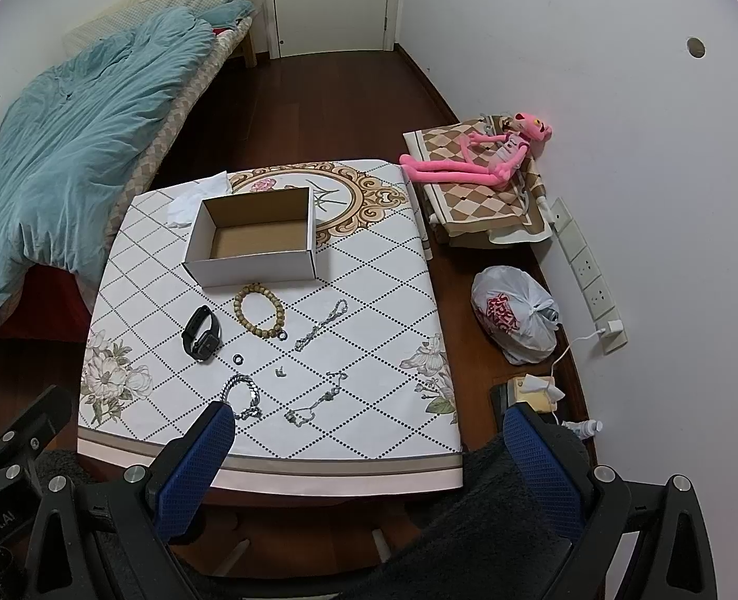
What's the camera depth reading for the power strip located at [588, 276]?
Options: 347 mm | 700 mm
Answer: 700 mm
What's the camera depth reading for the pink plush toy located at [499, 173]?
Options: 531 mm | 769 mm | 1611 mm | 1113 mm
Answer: 769 mm
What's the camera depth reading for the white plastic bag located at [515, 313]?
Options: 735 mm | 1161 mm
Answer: 735 mm
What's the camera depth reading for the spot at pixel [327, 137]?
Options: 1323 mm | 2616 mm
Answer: 1323 mm
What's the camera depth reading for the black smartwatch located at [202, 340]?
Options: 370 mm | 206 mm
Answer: 370 mm
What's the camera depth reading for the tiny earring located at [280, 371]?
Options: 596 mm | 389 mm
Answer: 389 mm
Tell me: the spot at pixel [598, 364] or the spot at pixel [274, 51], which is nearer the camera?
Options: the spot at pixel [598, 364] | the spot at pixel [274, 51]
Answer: the spot at pixel [598, 364]
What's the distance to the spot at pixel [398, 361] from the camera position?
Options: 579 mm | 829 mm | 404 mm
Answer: 404 mm
